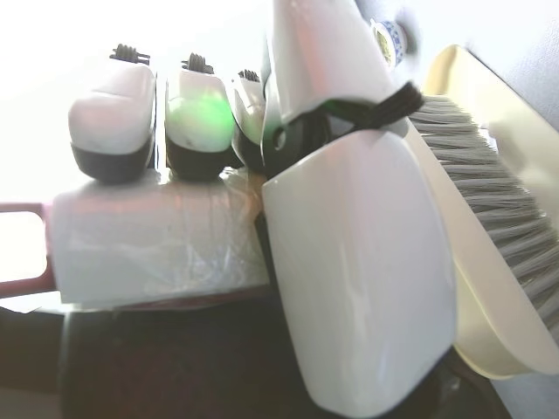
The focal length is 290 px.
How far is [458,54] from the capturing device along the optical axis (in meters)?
0.225
